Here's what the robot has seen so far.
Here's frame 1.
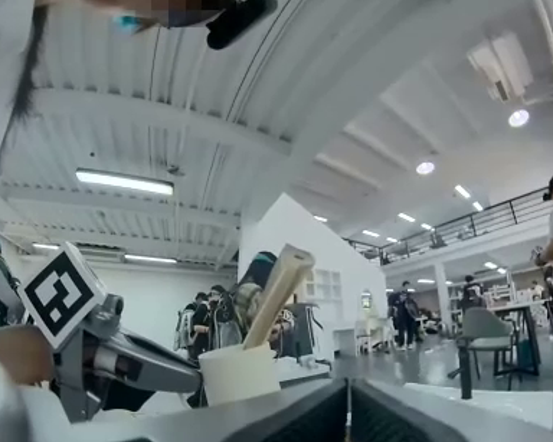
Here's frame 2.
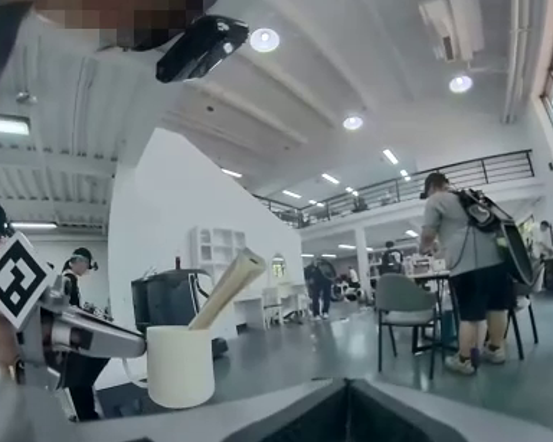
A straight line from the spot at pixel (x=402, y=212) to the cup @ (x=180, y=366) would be 6.4 m long.
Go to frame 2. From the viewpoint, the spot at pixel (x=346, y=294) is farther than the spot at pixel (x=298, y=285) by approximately 1.3 m.
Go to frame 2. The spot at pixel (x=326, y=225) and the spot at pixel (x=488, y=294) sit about 6.2 m from each other.
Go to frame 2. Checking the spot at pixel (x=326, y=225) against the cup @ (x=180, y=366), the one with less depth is the cup @ (x=180, y=366).
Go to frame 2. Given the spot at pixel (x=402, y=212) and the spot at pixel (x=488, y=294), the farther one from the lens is the spot at pixel (x=402, y=212).
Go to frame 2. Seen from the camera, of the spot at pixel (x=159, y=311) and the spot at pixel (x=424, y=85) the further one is the spot at pixel (x=424, y=85).
